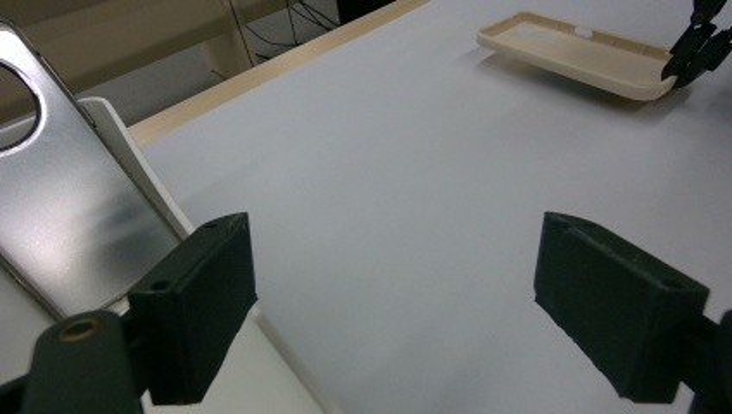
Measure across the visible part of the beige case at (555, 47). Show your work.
Physical size: about 17.7 cm
Edges: (487, 28), (674, 81)
Size in pixels = sqrt((674 - 487)^2 + (81 - 28)^2) = 194 px
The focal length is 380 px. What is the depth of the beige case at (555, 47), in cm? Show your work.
Distance from the camera = focal length * physical size / size in pixels = 380 * 17.7 / 194 = 34.7 cm
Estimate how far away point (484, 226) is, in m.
0.24
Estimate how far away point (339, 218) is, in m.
0.26
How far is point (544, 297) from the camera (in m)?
0.10
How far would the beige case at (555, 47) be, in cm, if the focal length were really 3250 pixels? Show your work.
Distance from the camera = focal length * physical size / size in pixels = 3250 * 17.7 / 194 = 296.5 cm
